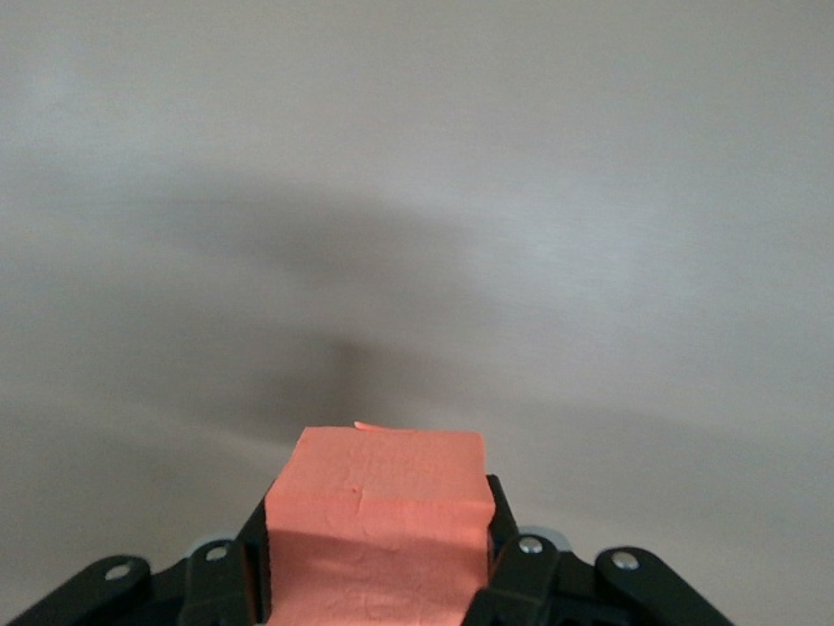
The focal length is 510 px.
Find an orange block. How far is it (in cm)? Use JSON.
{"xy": [381, 511], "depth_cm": 12.7}
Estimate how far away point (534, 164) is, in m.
0.277
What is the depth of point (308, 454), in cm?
15.2
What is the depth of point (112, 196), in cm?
29.1
